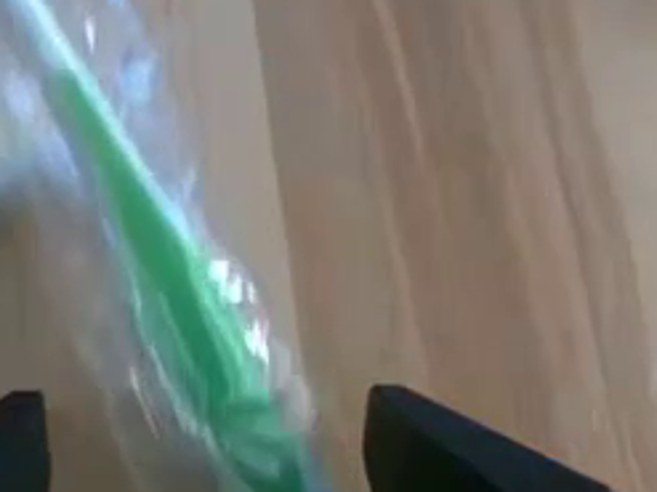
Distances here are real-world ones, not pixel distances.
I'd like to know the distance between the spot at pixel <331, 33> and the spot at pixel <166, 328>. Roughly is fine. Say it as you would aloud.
Five centimetres
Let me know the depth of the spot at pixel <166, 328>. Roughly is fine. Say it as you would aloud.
Eleven centimetres
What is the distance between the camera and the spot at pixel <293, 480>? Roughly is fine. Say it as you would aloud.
Eleven centimetres
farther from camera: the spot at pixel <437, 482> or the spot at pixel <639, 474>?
The spot at pixel <639, 474>
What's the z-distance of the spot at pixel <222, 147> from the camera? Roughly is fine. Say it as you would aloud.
Twelve centimetres
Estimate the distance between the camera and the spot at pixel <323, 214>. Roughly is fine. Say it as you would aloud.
Twelve centimetres
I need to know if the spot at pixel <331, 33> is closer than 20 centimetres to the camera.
Yep
